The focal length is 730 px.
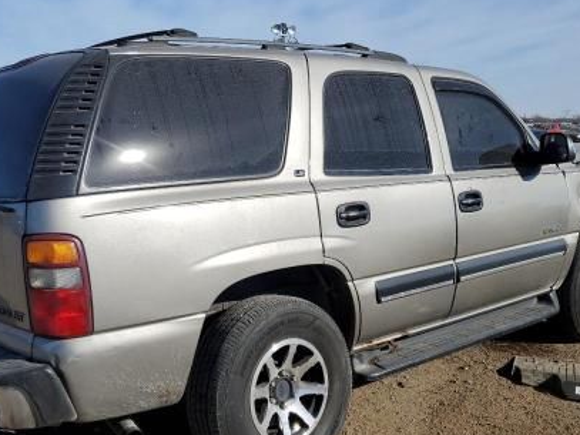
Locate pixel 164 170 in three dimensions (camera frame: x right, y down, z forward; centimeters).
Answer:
(-49, -18, 286)

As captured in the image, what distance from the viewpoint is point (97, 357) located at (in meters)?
2.63

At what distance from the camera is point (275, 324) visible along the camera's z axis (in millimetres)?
3005

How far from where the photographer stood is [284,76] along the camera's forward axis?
3390 millimetres

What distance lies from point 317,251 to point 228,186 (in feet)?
1.69

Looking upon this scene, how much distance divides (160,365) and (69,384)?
36 centimetres

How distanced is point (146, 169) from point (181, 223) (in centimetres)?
25

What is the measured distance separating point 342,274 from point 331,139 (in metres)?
0.64

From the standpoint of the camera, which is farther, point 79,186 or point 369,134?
point 369,134

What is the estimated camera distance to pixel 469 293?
13.3 feet

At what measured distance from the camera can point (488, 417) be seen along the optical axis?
12.5 feet

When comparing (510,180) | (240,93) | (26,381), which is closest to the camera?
(26,381)

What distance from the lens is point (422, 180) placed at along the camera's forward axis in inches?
149

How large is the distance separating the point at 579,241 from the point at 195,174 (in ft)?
10.0

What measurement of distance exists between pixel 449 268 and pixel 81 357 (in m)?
2.08

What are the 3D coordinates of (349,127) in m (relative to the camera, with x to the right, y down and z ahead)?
(0.29, -0.44, 3.58)

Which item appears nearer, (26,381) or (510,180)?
(26,381)

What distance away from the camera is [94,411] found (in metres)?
2.68

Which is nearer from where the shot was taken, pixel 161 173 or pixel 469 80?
pixel 161 173

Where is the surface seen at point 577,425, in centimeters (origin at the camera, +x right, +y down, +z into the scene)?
(147, 106, 366)

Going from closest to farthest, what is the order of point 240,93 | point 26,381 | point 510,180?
point 26,381 → point 240,93 → point 510,180

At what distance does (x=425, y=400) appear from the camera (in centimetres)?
404

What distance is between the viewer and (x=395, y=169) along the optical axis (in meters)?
3.72
